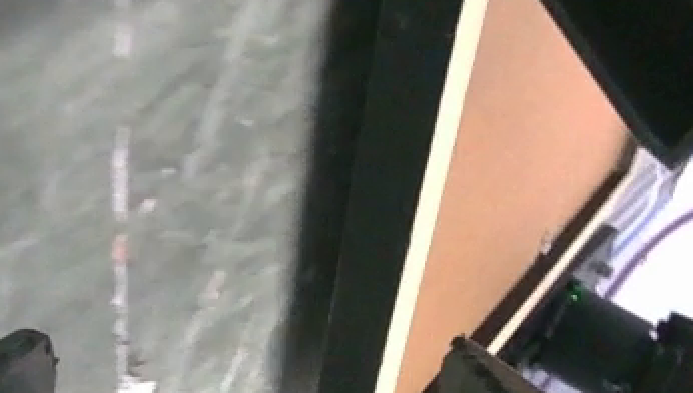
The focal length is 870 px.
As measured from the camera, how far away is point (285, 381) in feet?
1.037

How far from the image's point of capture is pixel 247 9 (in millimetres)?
208

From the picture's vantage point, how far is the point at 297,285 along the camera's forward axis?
291 mm

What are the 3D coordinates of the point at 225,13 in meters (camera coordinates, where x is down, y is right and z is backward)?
(-0.042, -0.029, -0.201)

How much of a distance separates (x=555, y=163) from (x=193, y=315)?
0.232 metres

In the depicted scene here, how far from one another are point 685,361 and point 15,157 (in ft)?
1.515

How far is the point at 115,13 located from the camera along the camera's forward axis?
173 mm

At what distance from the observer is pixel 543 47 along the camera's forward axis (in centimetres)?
32.1

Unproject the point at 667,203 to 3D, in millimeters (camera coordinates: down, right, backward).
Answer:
(8, 291, -814)

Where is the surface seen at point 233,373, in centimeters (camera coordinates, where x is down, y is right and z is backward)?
(5.8, -3.8, -27.9)

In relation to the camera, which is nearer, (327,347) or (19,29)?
(19,29)

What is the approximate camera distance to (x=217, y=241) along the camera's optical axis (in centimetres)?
23.9

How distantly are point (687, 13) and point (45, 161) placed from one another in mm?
124

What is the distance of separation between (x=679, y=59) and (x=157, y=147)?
0.368 feet

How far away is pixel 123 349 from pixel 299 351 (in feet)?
0.329

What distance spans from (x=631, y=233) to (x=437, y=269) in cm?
45.7

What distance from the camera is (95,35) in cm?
17.1

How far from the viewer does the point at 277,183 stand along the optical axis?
25.2cm

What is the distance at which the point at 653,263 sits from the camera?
860mm
